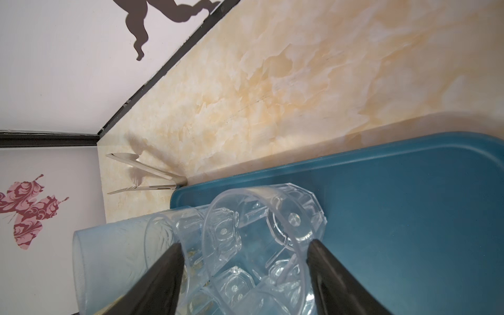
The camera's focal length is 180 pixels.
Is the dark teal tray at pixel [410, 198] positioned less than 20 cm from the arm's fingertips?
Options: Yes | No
Yes
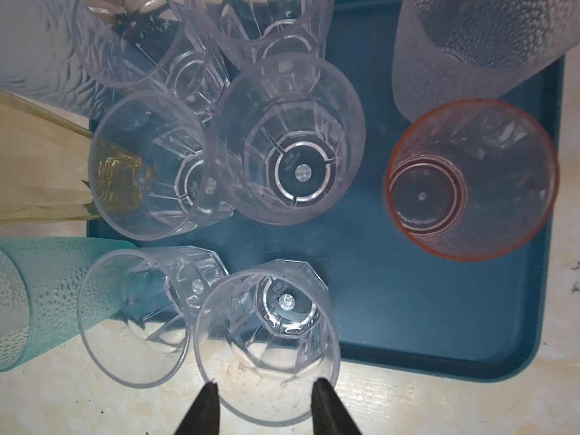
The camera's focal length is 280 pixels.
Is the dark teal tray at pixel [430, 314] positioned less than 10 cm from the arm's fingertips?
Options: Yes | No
No
